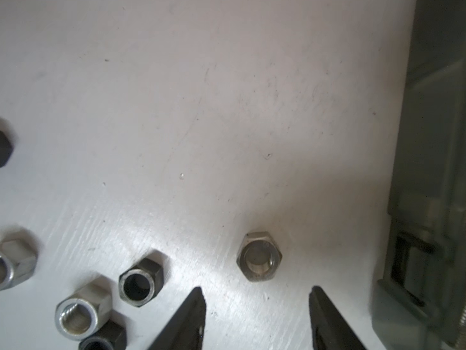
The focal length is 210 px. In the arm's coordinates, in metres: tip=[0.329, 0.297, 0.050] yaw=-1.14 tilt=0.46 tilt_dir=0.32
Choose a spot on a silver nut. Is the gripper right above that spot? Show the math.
Silver nut: pixel (259, 256)
Going straight down, the gripper lands at: (253, 269)
Offset right in the picture ≈ 0.005 m
Offset up in the picture ≈ 0.006 m
Picture right, in the arm's axes = (cos(yaw), sin(yaw)) = (cos(-1.14), sin(-1.14)) = (0.418, -0.909)
Picture up, in the arm's axes = (-sin(yaw), cos(yaw)) = (0.909, 0.418)
Move = offset right × picture right + offset up × picture up = 0.005 × (0.418, -0.909) + 0.006 × (0.909, 0.418) = (0.008, -0.002) m
New position = tip + move = (0.329, 0.297) + (0.008, -0.002) = (0.337, 0.295) m
Length of the move = √(0.008² + (-0.002)²) = 0.008 m
Lined up (within 0.02 m)? 0.008 < 0.02, so yes
